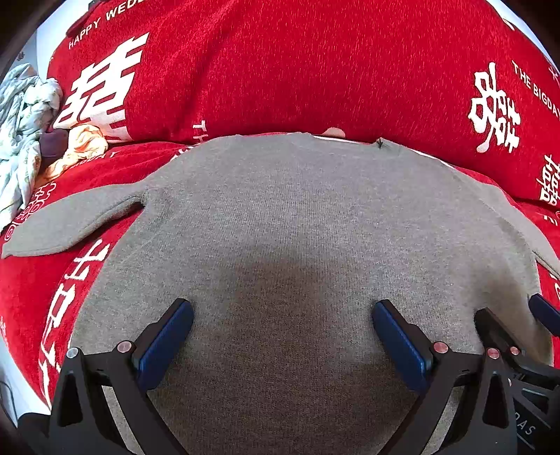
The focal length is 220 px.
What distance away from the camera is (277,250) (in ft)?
0.447

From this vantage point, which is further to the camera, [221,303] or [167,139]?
[167,139]

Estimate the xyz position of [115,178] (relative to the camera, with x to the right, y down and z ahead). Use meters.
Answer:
(-0.272, -0.098, 0.267)

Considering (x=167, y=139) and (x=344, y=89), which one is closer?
(x=344, y=89)

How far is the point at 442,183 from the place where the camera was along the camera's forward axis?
0.666ft

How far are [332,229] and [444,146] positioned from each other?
0.342m

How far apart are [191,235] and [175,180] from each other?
0.102 metres

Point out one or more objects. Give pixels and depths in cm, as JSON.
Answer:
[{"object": "small grey knit sweater", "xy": [286, 209], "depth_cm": 16.7}, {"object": "red sofa cover", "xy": [314, 70], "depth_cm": 25.2}]

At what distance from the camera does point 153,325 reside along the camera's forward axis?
7.7cm

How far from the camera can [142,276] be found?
0.387 ft

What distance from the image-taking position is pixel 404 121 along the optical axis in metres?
0.278

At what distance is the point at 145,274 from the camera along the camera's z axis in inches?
4.67

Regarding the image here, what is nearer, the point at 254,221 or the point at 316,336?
the point at 316,336

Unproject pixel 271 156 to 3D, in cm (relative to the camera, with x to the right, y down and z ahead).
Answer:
(-1.3, -9.7, 24.2)

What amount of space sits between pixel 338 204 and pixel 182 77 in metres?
0.359

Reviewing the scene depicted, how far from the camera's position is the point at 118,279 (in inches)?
4.55

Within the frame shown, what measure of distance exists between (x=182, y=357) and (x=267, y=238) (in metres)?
0.091

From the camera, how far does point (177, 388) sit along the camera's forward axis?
3.07 inches
